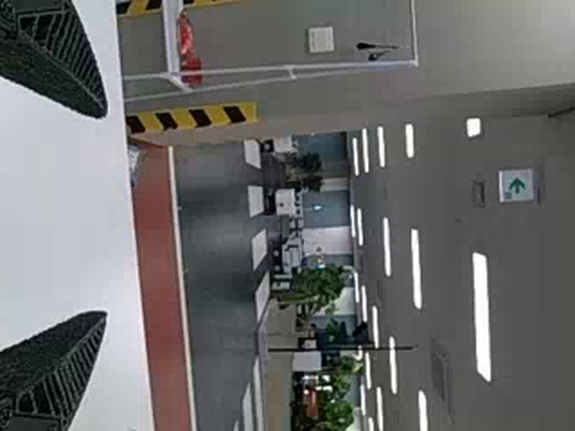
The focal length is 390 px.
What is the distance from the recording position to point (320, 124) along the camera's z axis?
95.12 inches

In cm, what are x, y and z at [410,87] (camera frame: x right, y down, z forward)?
(61.0, -64.1, 197.5)

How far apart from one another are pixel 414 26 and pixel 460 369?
4.224 m

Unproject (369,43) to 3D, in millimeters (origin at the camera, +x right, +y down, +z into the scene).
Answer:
(396, -838, 1917)

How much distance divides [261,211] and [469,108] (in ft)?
19.780

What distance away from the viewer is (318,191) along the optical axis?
9522mm

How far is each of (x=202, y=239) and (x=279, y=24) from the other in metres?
2.324

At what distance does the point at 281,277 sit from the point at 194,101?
287.96 inches

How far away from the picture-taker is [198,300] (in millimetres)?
3565

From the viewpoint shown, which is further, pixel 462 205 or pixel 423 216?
pixel 423 216

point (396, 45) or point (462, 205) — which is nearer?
point (396, 45)

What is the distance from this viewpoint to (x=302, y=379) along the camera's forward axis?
1015.9 centimetres

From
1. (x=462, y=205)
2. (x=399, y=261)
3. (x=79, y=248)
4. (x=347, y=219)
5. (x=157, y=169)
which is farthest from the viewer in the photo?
(x=347, y=219)

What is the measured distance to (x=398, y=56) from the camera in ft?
6.473

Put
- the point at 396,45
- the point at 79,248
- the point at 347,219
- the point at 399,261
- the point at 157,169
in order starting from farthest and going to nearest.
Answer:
1. the point at 347,219
2. the point at 399,261
3. the point at 157,169
4. the point at 396,45
5. the point at 79,248

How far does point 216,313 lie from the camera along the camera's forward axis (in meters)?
4.147

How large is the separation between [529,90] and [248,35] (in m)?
1.431

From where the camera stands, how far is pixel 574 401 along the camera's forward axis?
2.706 meters

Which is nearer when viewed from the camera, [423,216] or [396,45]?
[396,45]

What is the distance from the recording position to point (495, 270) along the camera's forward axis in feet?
12.145

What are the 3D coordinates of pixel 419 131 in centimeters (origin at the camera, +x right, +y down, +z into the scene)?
(190.8, -121.6, 577.7)

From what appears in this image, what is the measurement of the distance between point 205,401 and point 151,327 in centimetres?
150.1

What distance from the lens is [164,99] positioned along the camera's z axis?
2046mm
